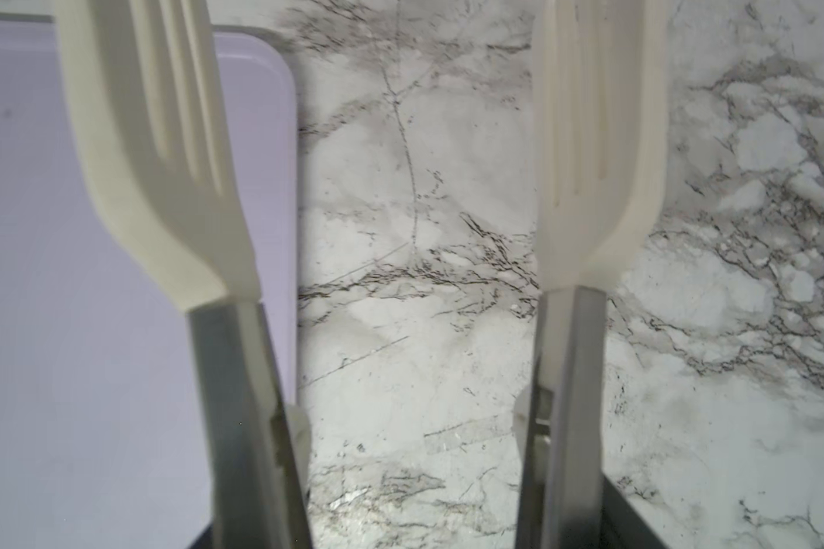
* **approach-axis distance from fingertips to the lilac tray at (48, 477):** 0.071 metres
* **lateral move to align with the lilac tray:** left by 0.200 metres
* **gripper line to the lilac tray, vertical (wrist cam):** down by 0.114 metres
